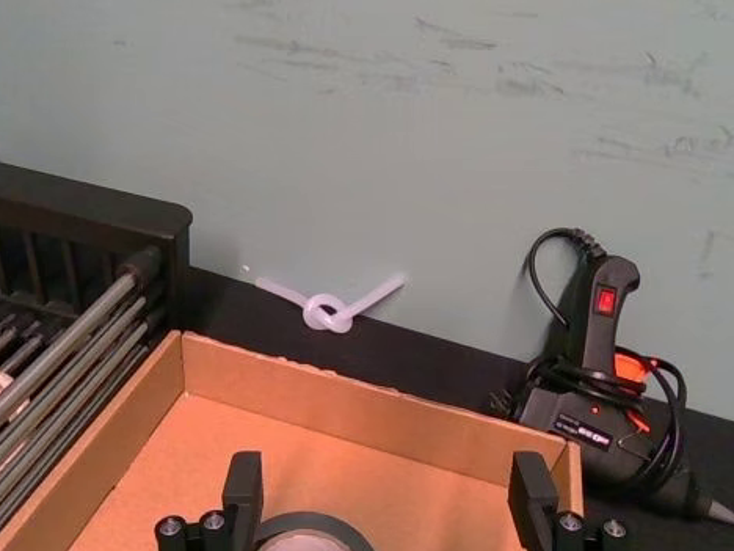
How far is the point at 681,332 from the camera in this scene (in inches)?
13.47

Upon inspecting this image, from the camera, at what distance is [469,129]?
1.054 ft

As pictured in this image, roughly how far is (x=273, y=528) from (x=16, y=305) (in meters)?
0.207

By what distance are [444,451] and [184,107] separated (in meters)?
0.247

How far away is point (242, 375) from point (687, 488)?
8.72 inches

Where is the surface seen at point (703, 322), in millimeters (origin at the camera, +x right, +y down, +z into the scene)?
(184, 26, 335)

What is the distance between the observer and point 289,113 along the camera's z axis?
350 mm

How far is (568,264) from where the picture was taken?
0.342m

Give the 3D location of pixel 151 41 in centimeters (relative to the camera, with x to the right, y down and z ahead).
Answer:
(-12.3, -13.4, 35.3)

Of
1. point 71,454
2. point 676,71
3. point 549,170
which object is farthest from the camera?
point 549,170

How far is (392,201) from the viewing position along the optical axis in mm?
357

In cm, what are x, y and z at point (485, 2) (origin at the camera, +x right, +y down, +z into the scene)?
(5.5, -12.7, 28.8)

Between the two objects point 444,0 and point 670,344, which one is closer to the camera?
point 444,0

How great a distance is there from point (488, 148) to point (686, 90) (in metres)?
0.094

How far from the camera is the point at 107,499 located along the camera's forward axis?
269 mm

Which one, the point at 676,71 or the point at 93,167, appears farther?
the point at 93,167

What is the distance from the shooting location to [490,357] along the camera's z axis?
0.386 metres

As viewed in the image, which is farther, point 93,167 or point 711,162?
point 93,167

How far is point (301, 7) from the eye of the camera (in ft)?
1.037

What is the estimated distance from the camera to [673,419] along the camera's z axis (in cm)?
28.2

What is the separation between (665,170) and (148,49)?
0.948ft

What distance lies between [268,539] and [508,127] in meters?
0.222

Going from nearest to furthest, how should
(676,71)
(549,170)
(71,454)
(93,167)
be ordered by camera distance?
(71,454)
(676,71)
(549,170)
(93,167)
